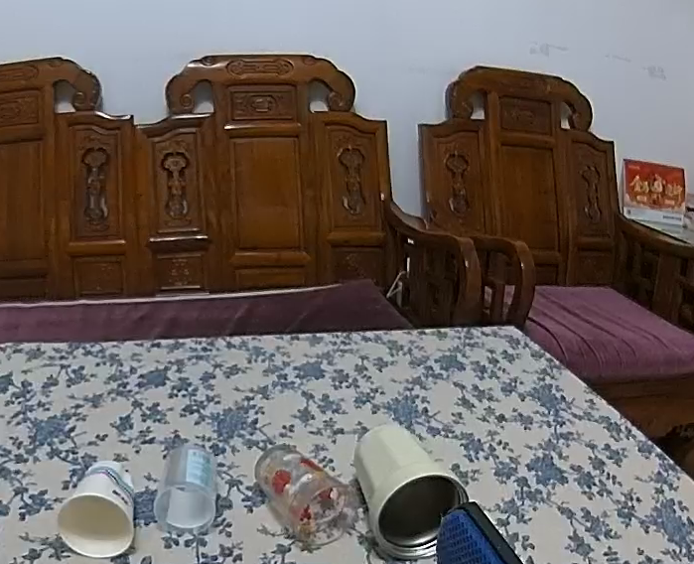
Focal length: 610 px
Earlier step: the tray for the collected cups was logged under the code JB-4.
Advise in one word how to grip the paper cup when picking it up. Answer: Gently
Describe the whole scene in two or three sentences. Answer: Four cup-like containers lie on their sides in a row on a table covered with a blue and white floral cloth. Behind the table are carved wooden seats with purple cushions against a pale wall. A red and white calendar-like item stands at the right, and a blue and black tip pokes in at the bottom edge.
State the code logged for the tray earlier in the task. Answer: JB-4
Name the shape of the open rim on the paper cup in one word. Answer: Round
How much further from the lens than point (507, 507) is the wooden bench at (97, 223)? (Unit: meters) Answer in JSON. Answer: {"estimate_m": 0.954}
